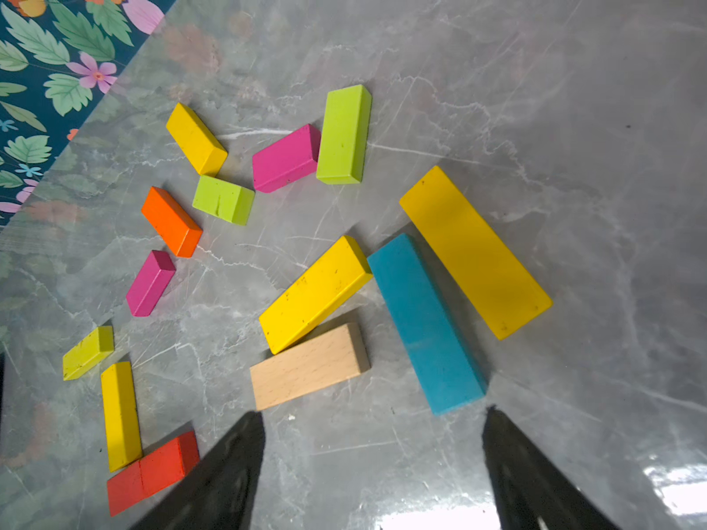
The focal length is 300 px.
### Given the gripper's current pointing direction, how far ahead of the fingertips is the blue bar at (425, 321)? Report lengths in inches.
Roughly 2.7 in

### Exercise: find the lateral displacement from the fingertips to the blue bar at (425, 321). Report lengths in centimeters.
Right by 3.4 cm

